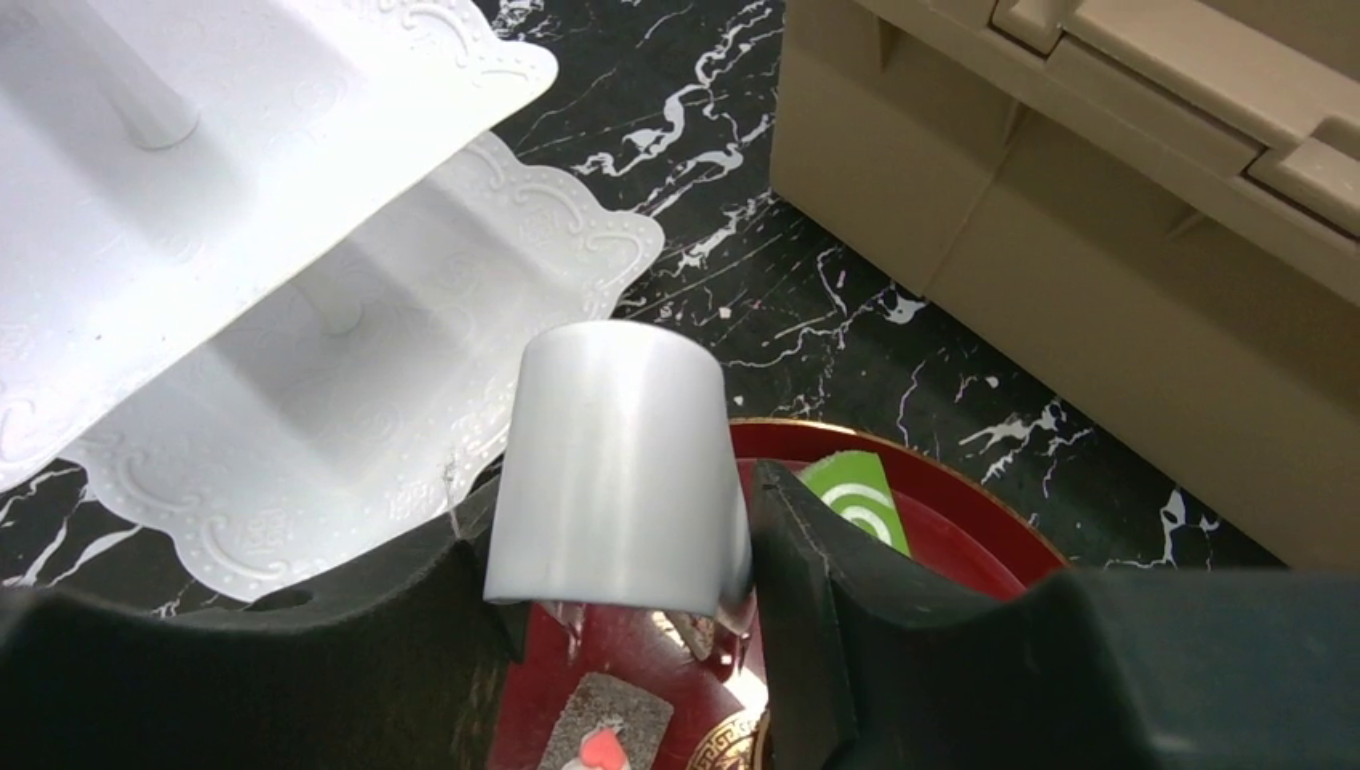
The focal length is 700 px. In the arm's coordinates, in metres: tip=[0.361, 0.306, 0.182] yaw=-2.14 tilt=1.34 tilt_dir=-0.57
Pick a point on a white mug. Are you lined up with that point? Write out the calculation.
White mug: at (621, 530)
Where the gripper would land if it went straight down: (644, 474)
Offset right in the picture ~ 0.000 m
Offset up in the picture ~ -0.025 m
Picture right, in the arm's axes = (cos(yaw), sin(yaw)) = (cos(-2.14), sin(-2.14)) = (-0.539, -0.842)
Picture up, in the arm's axes = (-sin(yaw), cos(yaw)) = (0.842, -0.539)
Move = offset right * picture right + offset up * picture up = 0.000 * (-0.539, -0.842) + (-0.025) * (0.842, -0.539) = (-0.021, 0.013) m
Goal = tip + move = (0.361, 0.306) + (-0.021, 0.013) = (0.340, 0.319) m
Length of the move = sqrt((-0.021)**2 + 0.013**2) = 0.025 m
Lined up (within 0.02 m)? 0.025 >= 0.02, so no
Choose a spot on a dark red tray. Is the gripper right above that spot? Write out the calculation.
Dark red tray: at (975, 544)
Where the gripper would land if it went straight down: (644, 474)
Offset right in the picture ~ 0.138 m
Offset up in the picture ~ 0.024 m (as if seen from straight overhead; perspective puts the point's pixel below the landing spot)
Picture right, in the arm's axes = (cos(yaw), sin(yaw)) = (cos(-2.14), sin(-2.14)) = (-0.539, -0.842)
Picture up, in the arm's axes = (-sin(yaw), cos(yaw)) = (0.842, -0.539)
Move = offset right * picture right + offset up * picture up = 0.138 * (-0.539, -0.842) + 0.024 * (0.842, -0.539) = (-0.054, -0.129) m
Goal = tip + move = (0.361, 0.306) + (-0.054, -0.129) = (0.307, 0.177) m
Length of the move = sqrt((-0.054)**2 + (-0.129)**2) = 0.140 m
Lined up (within 0.02 m)? 0.140 >= 0.02, so no
